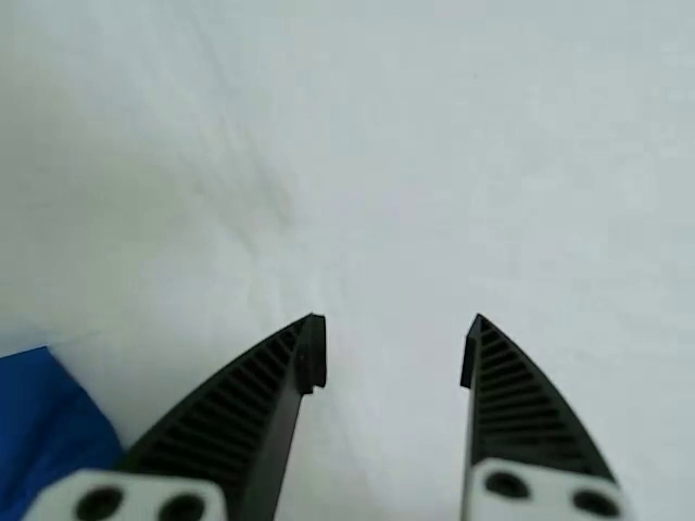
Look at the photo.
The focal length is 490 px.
The spot at pixel 364,340 — depth?
(a) 14 cm (b) 9 cm (c) 22 cm
Answer:
(c)
At what distance from the camera does the spot at pixel 646,457 appear?
(a) 13 cm (b) 23 cm
Answer:
(b)
Tell me the distance from the viewpoint to the spot at pixel 373,308.
(a) 87 cm (b) 21 cm (c) 43 cm
Answer:
(b)
How far off is the spot at pixel 364,340 from the spot at pixel 304,409?
(a) 10 cm (b) 22 cm (c) 2 cm (d) 5 cm
Answer:
(d)
